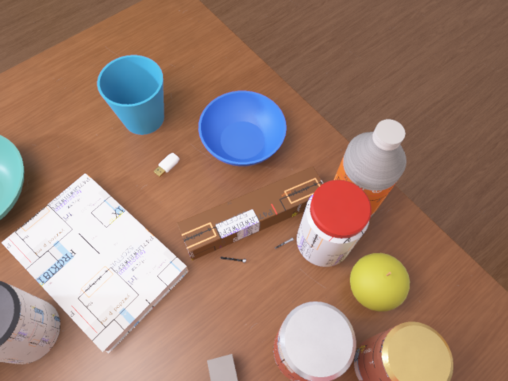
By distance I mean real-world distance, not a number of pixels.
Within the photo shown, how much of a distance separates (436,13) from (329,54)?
1.745ft

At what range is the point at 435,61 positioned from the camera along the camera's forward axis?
5.636 feet

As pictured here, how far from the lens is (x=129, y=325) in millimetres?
505

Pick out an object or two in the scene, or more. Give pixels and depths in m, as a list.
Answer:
- box (248,213): 0.544 m
- jar (333,222): 0.452 m

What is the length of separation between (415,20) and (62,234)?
5.770 ft

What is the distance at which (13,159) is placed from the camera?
584 millimetres

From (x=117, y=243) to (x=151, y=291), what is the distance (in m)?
0.077

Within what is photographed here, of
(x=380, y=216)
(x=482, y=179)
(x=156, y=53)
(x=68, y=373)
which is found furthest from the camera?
(x=482, y=179)

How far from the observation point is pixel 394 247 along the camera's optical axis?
56.8 cm

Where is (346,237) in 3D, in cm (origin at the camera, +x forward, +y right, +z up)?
(45.6, 9.9, -5.1)

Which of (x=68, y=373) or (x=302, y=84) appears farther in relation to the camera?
(x=302, y=84)

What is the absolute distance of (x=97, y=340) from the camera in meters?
0.487

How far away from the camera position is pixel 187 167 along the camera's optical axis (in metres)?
0.614

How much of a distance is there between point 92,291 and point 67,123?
27.2cm

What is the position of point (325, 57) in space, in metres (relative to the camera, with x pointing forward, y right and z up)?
(1.715, 0.285, 0.534)

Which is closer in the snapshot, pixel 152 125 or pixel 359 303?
pixel 359 303

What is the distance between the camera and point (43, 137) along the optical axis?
2.068 ft

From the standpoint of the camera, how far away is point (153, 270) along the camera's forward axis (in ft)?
1.718
